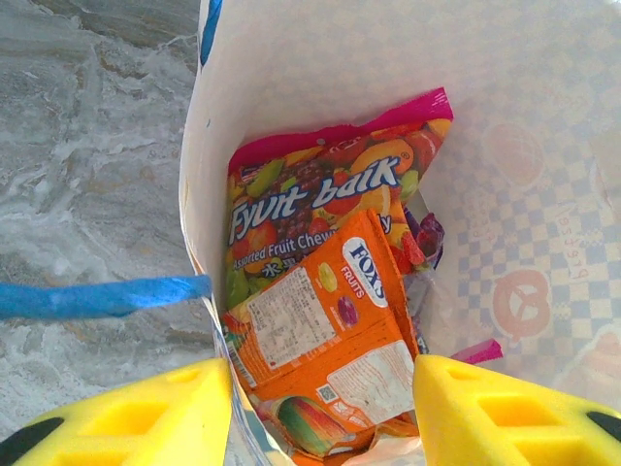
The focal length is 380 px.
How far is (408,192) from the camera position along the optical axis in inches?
9.97

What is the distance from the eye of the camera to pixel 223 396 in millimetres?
86

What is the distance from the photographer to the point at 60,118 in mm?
349

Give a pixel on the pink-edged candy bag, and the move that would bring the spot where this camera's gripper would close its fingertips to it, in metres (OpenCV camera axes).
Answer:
[310, 194], offset (-0.004, -0.063, 0.186)

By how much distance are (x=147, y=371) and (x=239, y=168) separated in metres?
0.196

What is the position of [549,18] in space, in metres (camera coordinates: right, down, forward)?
(0.130, -0.119, 0.208)

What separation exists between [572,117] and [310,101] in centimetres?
18.4

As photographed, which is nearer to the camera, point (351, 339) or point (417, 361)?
point (417, 361)

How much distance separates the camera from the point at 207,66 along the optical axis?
0.118 metres

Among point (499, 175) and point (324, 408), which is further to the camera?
point (499, 175)

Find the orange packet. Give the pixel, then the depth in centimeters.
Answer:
(325,330), 23.4 centimeters

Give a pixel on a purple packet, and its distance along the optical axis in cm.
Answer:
(427, 238), 33.2 cm

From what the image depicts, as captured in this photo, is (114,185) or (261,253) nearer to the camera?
(261,253)

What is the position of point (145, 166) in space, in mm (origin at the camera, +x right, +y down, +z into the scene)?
(-164, -64, 364)

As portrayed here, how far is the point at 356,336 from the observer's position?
224mm

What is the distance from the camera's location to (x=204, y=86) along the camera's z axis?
118mm

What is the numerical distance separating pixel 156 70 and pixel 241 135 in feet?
0.473

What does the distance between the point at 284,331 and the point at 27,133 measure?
0.969ft

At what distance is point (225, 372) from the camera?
3.43 inches

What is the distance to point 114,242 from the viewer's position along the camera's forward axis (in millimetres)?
339
